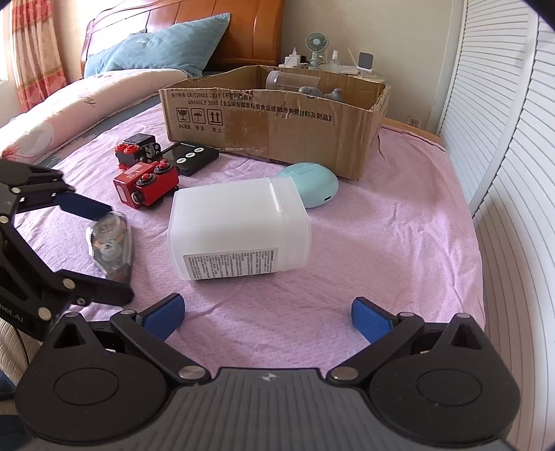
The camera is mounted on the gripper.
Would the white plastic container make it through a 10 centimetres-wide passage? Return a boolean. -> True
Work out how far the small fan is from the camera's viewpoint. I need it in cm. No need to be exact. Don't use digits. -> Eighty-nine centimetres
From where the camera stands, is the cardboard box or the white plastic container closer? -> The white plastic container
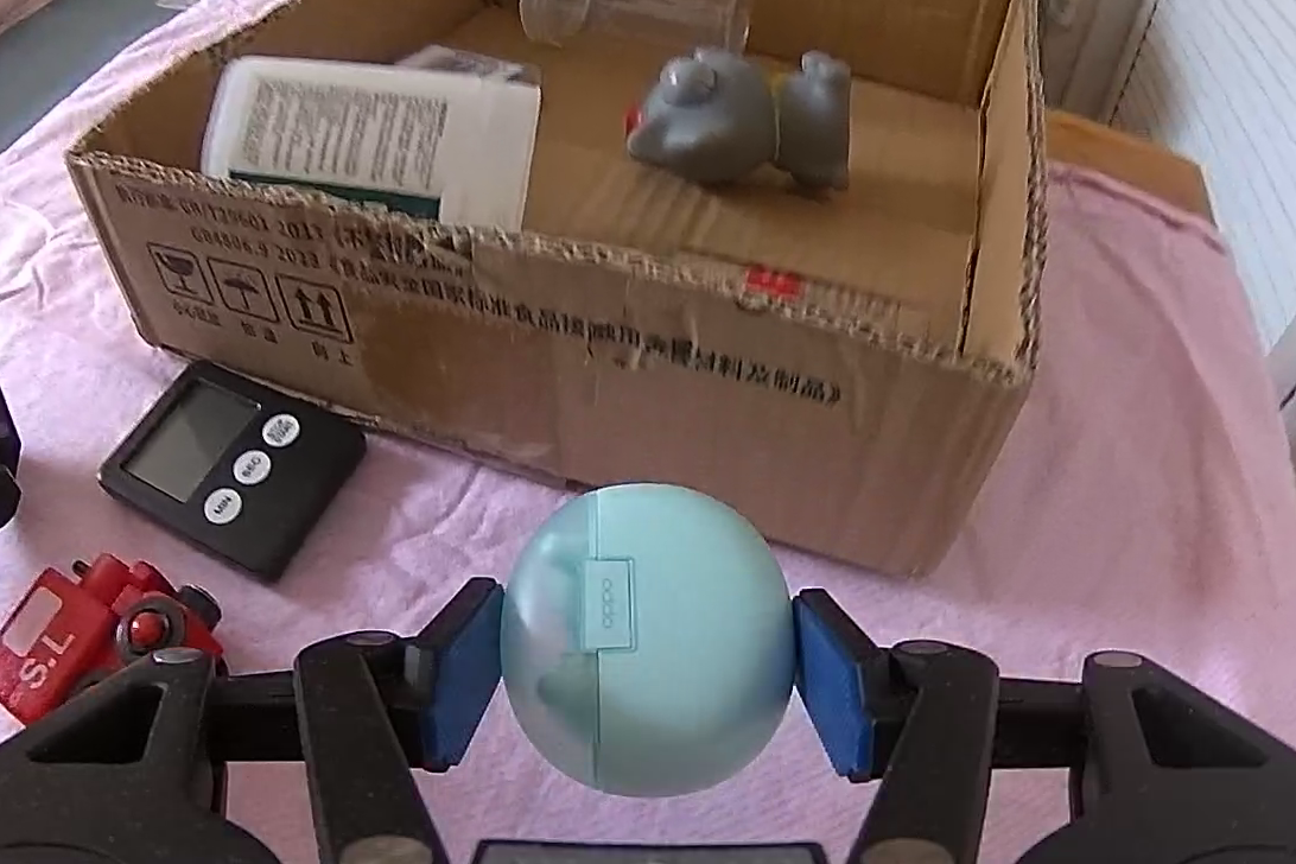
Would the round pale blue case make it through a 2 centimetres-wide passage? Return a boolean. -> False
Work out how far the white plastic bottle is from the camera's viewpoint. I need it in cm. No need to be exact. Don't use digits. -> Twenty centimetres
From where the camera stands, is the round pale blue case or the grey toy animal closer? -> The round pale blue case
